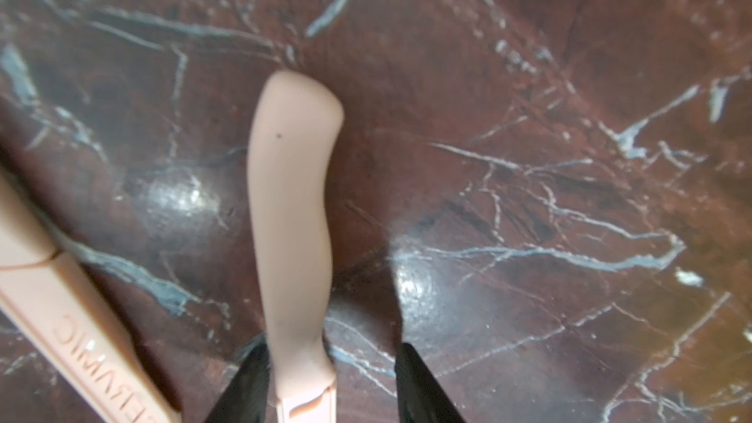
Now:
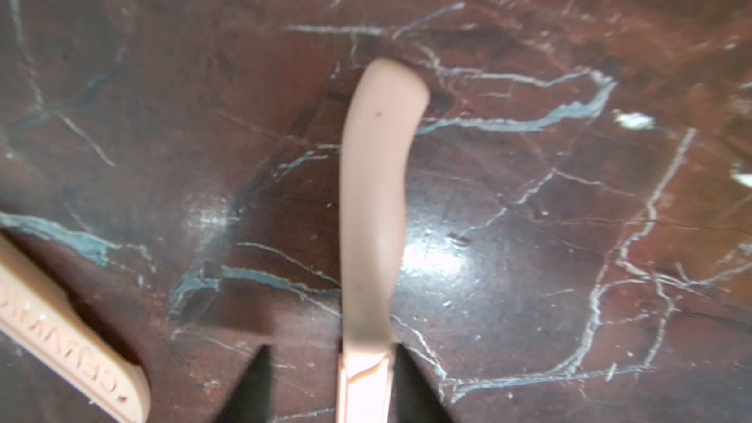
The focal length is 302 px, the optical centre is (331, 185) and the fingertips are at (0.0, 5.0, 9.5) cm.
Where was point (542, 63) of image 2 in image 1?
[635, 220]
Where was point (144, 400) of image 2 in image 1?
out of view
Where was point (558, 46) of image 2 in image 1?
[652, 210]
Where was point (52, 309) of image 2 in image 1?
[116, 352]
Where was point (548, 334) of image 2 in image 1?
out of view
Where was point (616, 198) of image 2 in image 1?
[653, 334]
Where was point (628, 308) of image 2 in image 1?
[631, 421]
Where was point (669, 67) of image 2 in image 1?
[729, 243]
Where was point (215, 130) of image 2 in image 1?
[337, 216]
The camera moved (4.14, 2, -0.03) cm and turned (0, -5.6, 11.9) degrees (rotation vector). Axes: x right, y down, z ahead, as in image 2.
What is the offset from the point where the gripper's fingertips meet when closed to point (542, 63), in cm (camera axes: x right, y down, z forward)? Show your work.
Same point in image 1: (635, 220)
Lens distortion: small
Corrected for the turn = (635, 220) rotated by (0, 5.6, -11.9) degrees = (702, 150)
Parallax in x = 702 - 542 = 160 px
Pixels from centre = 702 - 331 = 371 px
Depth = (focal length * move right - pixels from centre * move ahead) / parallax = (302 * 4.14 - 371 * (-0.03)) / 160 = (1250.28 - (-11.13)) / 160 = 1261.41 / 160 = 7.9 cm
Right of the camera ~ 5.5 cm
Down from the camera ~ -3.0 cm
From the fingertips = (right, down, depth) - fingertips = (5.5, -3.0, 7.9) - (0.0, 5.0, 9.5) = (5.5, -8.0, -1.6) cm
If I closed now, would that point be between the fingertips? no
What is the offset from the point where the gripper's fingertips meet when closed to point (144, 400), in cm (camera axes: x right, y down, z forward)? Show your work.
Same point in image 1: out of view, so can't triangulate
Estimated depth ~ 10.6 cm
Right of the camera ~ -6.6 cm
Down from the camera ~ 7.1 cm
From the fingertips = (right, down, depth) - fingertips = (-6.6, 7.1, 10.6) - (0.0, 5.0, 9.5) = (-6.6, 2.1, 1.1) cm
If I closed now, would that point be between the fingertips? no
